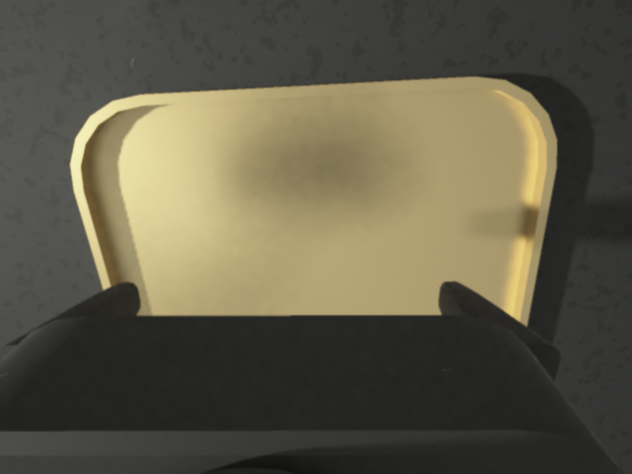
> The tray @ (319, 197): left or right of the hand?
Right
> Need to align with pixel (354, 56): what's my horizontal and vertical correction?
Right 2.7 cm, up 8.1 cm
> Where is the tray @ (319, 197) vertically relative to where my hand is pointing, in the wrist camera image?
Up 1.6 cm
